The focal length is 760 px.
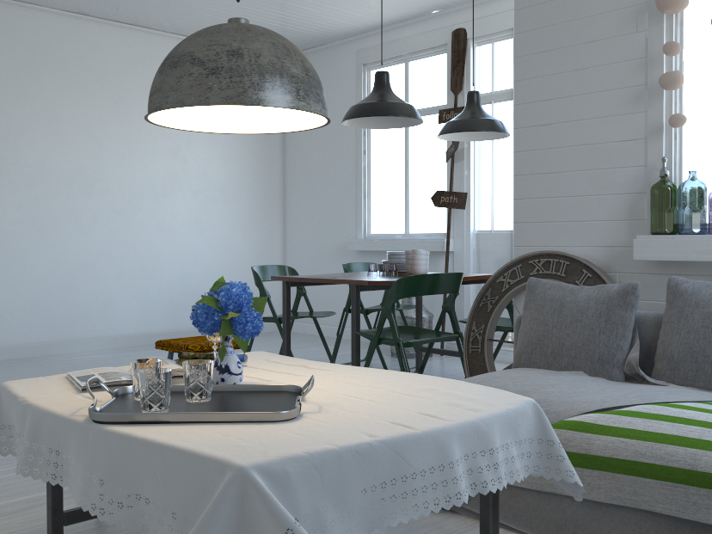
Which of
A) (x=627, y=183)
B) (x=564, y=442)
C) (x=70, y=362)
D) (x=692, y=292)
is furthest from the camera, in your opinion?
(x=70, y=362)

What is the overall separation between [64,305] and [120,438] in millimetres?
6721

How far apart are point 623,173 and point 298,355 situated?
4492 millimetres

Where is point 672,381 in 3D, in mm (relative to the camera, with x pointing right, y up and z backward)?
(1441, -522, -3523)

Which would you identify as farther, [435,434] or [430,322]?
[430,322]

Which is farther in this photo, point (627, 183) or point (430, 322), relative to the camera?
point (430, 322)

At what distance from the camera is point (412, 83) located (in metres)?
8.61

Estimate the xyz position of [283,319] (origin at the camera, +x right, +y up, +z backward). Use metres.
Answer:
(-0.56, -0.41, -5.89)

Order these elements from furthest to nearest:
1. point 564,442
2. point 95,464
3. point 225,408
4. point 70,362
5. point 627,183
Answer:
point 70,362 → point 627,183 → point 564,442 → point 225,408 → point 95,464

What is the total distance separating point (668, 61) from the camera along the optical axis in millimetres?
4133

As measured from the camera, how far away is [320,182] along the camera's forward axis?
381 inches

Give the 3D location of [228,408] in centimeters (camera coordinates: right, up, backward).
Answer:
(-36, -40, -217)

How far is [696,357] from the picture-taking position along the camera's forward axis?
11.3ft

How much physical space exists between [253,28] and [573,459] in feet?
6.44

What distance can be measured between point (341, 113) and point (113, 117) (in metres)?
2.71

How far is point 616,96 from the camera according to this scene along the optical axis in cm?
433

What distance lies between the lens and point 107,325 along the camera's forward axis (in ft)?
27.9

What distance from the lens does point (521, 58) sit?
4765 mm

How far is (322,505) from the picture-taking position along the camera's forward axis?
177cm

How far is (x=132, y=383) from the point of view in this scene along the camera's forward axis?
2.27m

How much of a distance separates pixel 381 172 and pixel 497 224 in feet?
5.80

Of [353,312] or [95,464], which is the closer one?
[95,464]

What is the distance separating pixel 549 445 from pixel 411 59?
6.89 metres
